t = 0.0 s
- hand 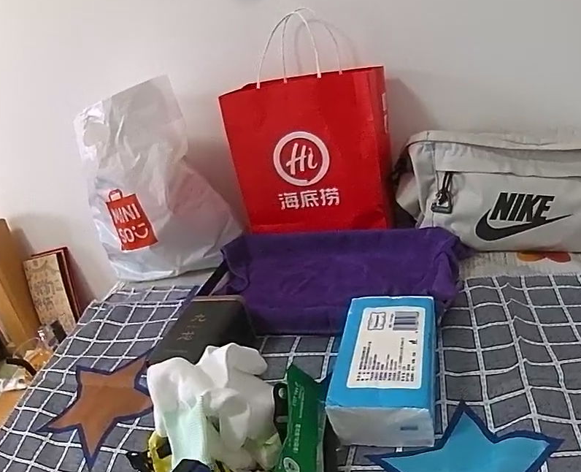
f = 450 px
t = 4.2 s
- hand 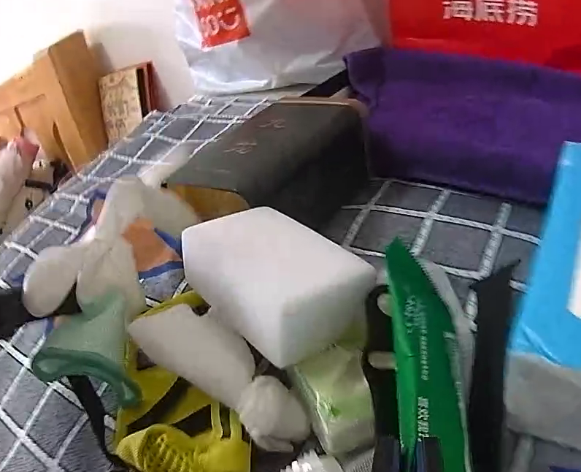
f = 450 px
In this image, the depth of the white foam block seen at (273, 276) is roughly 17 cm.
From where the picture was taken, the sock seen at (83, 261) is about 18 cm away.
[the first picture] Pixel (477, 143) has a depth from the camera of 59 cm.
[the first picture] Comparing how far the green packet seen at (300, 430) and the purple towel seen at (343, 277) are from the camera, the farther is the purple towel.
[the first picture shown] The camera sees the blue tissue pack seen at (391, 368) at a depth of 37 cm.
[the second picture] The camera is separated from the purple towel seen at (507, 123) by 35 cm.
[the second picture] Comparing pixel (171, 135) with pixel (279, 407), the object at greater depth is pixel (171, 135).
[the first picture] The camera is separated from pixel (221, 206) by 74 cm.
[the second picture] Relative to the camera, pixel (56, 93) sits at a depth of 88 cm.
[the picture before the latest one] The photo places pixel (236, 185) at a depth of 84 cm.
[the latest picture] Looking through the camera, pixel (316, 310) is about 16 cm away.
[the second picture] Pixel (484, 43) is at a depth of 41 cm.
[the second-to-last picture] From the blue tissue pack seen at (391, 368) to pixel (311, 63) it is 54 cm.
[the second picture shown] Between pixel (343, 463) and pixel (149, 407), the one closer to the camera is pixel (343, 463).
